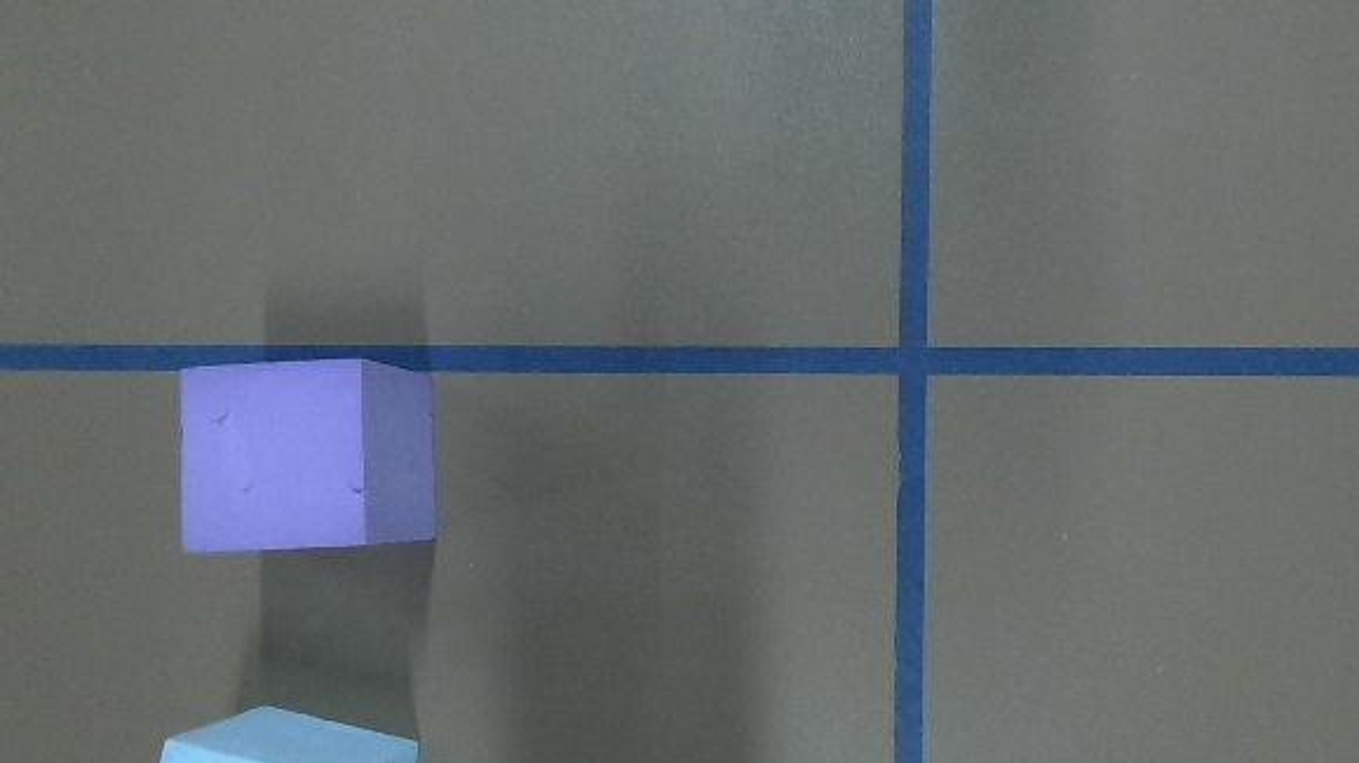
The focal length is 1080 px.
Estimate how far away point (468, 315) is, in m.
0.406
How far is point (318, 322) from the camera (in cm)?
41.0
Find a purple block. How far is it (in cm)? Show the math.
Position in the image: (306, 454)
Edges: (182, 459), (431, 449)
Size in the image = sqrt((431 - 182)^2 + (459 - 449)^2) = 249 px
Physical size ≈ 8.1 cm
Depth = focal length * physical size / size in the image = 1080 * 8.1 / 249 = 35.1 cm
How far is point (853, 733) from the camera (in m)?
0.387
